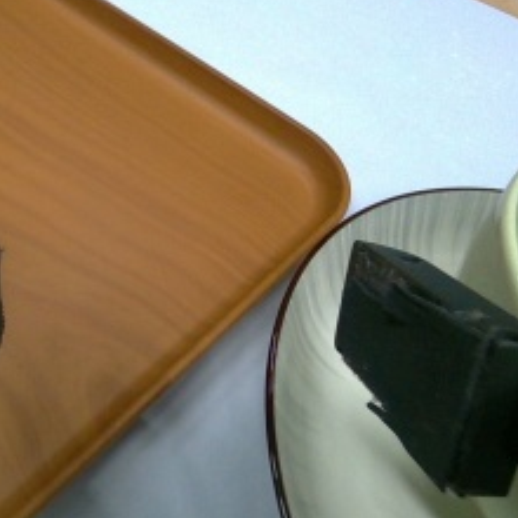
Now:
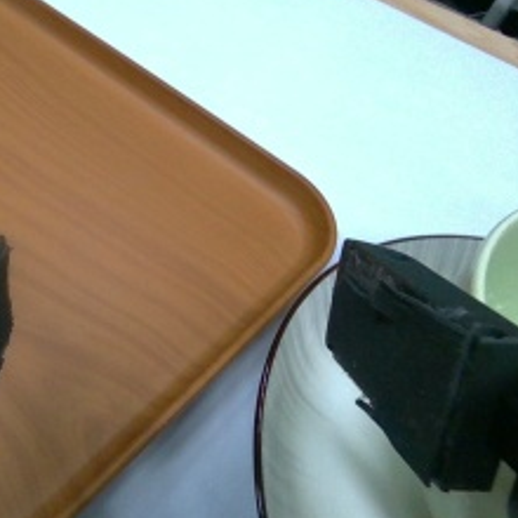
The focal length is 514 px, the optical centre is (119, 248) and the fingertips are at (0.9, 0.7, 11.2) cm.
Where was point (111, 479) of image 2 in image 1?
[117, 435]
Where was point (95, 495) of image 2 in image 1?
[99, 452]
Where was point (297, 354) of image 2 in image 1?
[311, 313]
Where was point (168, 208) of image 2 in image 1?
[174, 167]
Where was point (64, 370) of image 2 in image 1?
[67, 329]
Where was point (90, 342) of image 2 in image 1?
[93, 301]
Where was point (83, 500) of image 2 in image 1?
[86, 457]
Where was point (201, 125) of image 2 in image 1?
[208, 85]
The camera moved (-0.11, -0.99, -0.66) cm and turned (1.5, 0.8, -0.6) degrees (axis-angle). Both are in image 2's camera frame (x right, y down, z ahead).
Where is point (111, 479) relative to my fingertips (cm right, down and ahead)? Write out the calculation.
Same point in image 1: (117, 435)
Lens distortion: small
With the camera's turn undone = (117, 435) rotated by (-1.5, -0.8, 0.6) degrees = (108, 450)
Shift in y = 450 - 479 = -29 px
Pixels from centre = 450 - 248 = 202 px
Depth = (focal length * move down - pixels from centre * move ahead) / shift = (514 * (-0.99) - 202 * (-0.66)) / (-29) = (-508.86 - (-133.32)) / (-29) = -375.54 / (-29) = 12.9 cm
Right of the camera = (x - centre x) * depth / focal length = (111 - 119) * 12.9 / 514 = -0.2 cm
Down from the camera = (y - centre y) * depth / focal length = (479 - 248) * 12.9 / 514 = 5.8 cm
Offset = (right, down, depth) - fingertips = (-0.2, 5.8, 12.9) - (0.9, 0.7, 11.2) = (-1.1, 5.1, 1.7) cm
Between the fingers? no
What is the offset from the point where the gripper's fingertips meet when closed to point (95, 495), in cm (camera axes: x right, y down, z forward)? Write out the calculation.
Same point in image 1: (99, 452)
Lens distortion: small
With the camera's turn undone = (99, 452) rotated by (-1.5, -0.8, 0.6) degrees = (89, 468)
Shift in y = 468 - 495 = -27 px
Pixels from centre = 468 - 248 = 220 px
Depth = (focal length * move down - pixels from centre * move ahead) / shift = (514 * (-0.99) - 220 * (-0.66)) / (-27) = (-508.86 - (-145.2)) / (-27) = -363.66 / (-27) = 13.5 cm
Right of the camera = (x - centre x) * depth / focal length = (95 - 119) * 13.5 / 514 = -0.6 cm
Down from the camera = (y - centre y) * depth / focal length = (495 - 248) * 13.5 / 514 = 6.5 cm
Offset = (right, down, depth) - fingertips = (-0.6, 6.5, 13.5) - (0.9, 0.7, 11.2) = (-1.5, 5.8, 2.3) cm
Between the fingers? no
